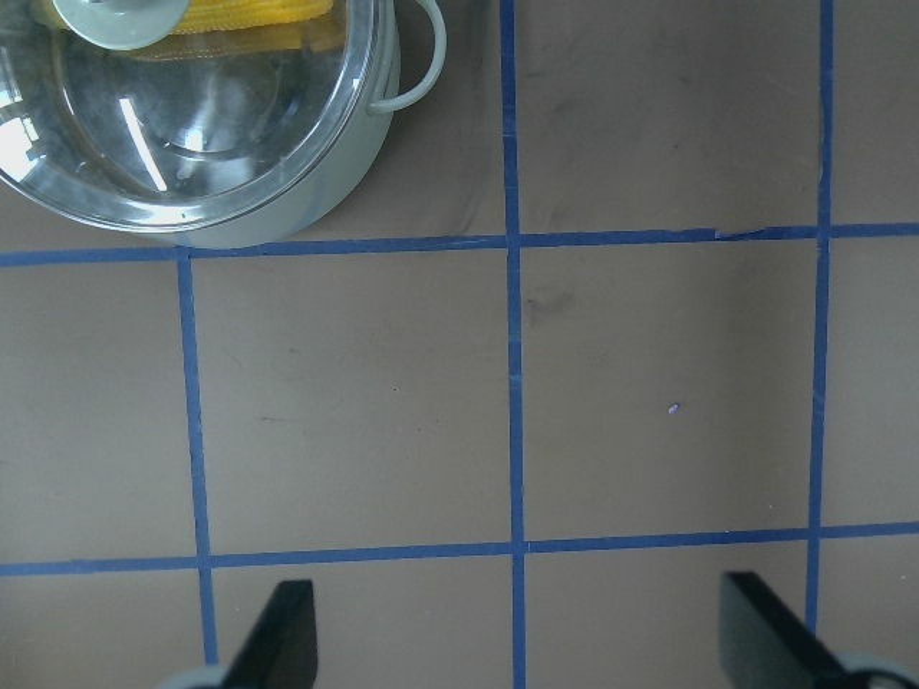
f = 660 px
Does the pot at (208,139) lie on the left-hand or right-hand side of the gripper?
Left, as far as I can tell.
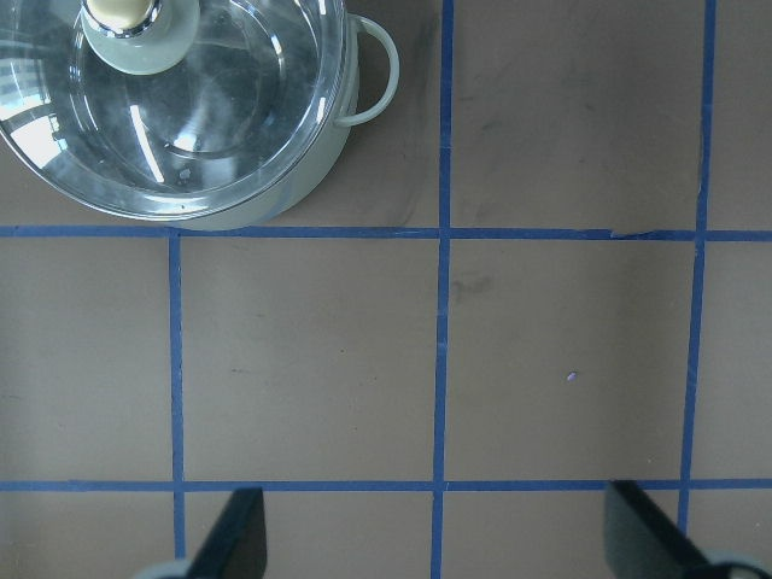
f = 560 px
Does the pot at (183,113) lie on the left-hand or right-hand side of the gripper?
Left, as far as I can tell.
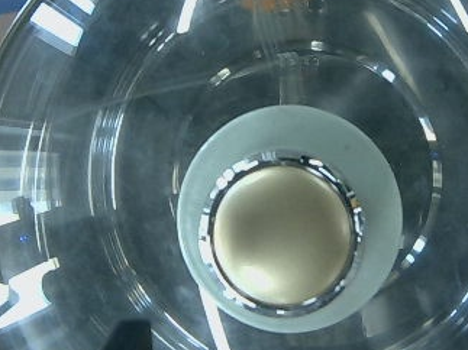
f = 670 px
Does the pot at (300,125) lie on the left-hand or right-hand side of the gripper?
Left, as far as I can tell.
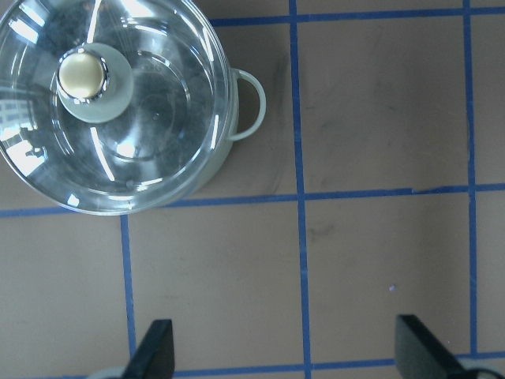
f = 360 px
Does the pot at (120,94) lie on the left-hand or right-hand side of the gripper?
Left, as far as I can tell.
